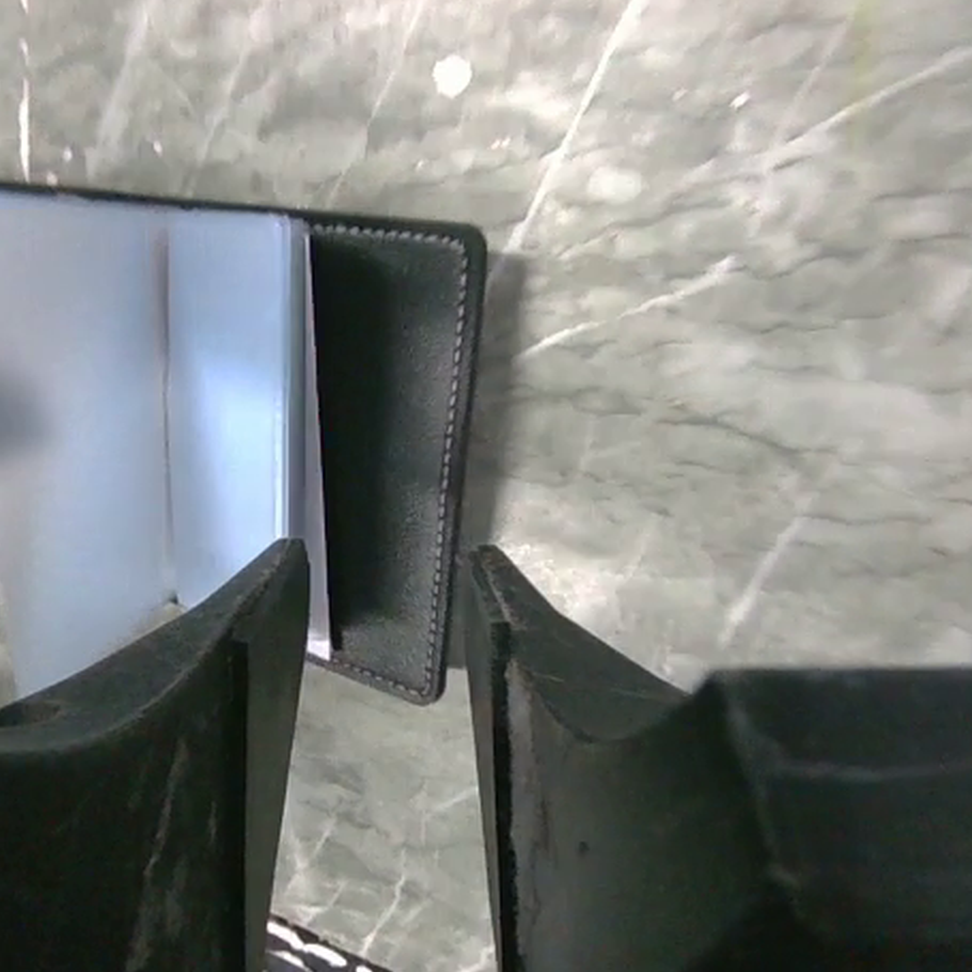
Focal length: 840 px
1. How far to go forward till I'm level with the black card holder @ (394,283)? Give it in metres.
0.047 metres.
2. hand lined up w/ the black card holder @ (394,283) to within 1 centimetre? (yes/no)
No.
